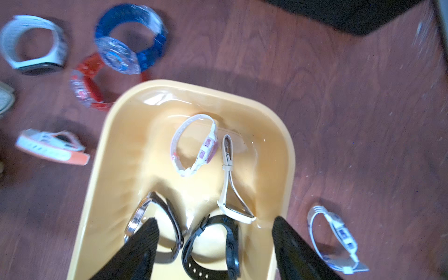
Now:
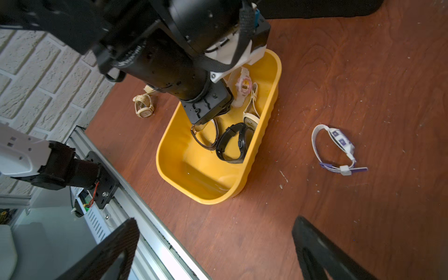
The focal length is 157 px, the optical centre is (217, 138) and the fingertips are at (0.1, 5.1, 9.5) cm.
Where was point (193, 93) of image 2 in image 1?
out of view
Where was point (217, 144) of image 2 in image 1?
[183, 254]
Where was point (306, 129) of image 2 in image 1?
[297, 205]
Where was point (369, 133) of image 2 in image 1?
[356, 207]
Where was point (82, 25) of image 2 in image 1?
out of view
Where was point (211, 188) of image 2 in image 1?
out of view
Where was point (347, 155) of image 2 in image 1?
[350, 255]
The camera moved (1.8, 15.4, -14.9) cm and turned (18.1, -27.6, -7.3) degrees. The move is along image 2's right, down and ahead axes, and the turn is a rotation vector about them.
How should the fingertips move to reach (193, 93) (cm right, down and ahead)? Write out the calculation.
In image 1: out of view, so can't triangulate
Depth ≈ 20.6 cm
Right of the camera ≈ -3.2 cm
Down from the camera ≈ -5.5 cm
Offset = (right, down, depth) − fingertips = (-3.2, -5.5, 20.6) − (0.1, 5.1, 9.5) = (-3.3, -10.6, 11.1) cm
Between the fingers? no
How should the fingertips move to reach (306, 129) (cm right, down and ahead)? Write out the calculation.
In image 1: (297, 205)
Lens distortion: small
Without the rotation = (297, 205) rotated by (-18.1, 27.6, 7.3) degrees = (477, 383)
Disparity in y = 383 − 129 = 254 px
Pixels from centre = 383 − 138 = 245 px
Depth = (focal length × move down − pixels from centre × move ahead) ÷ disparity = (157 × 15.4 − 245 × (-14.9)) ÷ 254 = (2417.8 − (-3650.5)) ÷ 254 = 6068.3 ÷ 254 = 23.9 cm
Right of the camera ≈ 13.5 cm
Down from the camera ≈ -1.2 cm
Offset = (right, down, depth) − fingertips = (13.5, -1.2, 23.9) − (0.1, 5.1, 9.5) = (13.4, -6.3, 14.4) cm
Between the fingers? no
